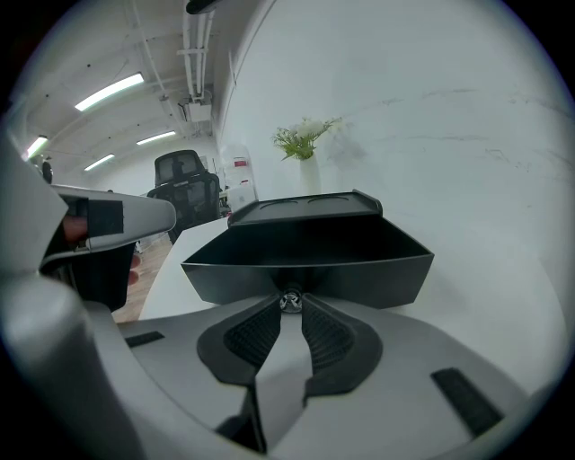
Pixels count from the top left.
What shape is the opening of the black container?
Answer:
Roughly rectangular
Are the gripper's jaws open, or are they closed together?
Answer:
The gripper is partly open, with a gap between its two jaws.
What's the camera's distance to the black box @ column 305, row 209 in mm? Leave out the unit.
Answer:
196
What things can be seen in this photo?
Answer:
A black box, a white vase with flowers and greenery, a white table, a black office chair, ceiling lights and a gripper are in view.
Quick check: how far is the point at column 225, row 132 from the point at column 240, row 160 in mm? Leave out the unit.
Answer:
1582
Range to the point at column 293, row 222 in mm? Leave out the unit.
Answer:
173
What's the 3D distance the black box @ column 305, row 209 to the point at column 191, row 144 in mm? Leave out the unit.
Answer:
5686
